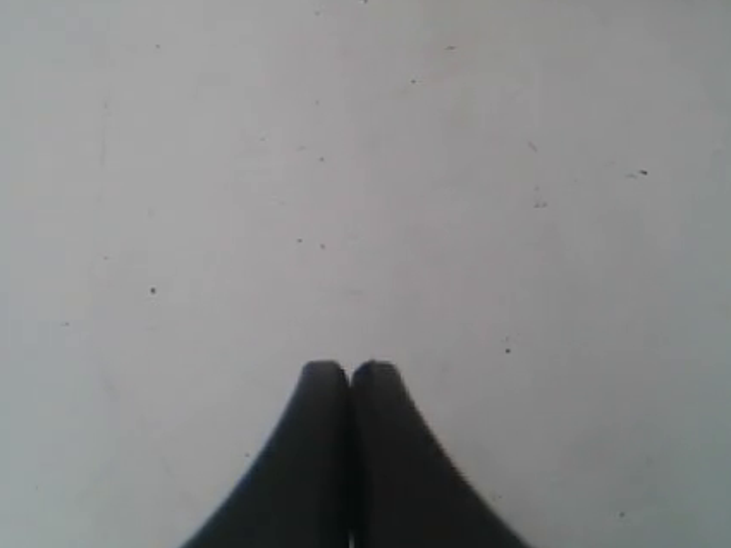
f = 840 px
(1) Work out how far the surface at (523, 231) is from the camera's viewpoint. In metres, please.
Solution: 0.256 metres
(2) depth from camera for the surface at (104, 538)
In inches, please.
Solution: 8.3 inches
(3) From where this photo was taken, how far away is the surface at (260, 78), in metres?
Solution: 0.264 metres
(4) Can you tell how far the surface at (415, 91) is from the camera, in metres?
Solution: 0.270 metres
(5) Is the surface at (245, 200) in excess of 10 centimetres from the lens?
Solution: yep
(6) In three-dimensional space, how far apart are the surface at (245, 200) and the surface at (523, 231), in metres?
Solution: 0.084 metres
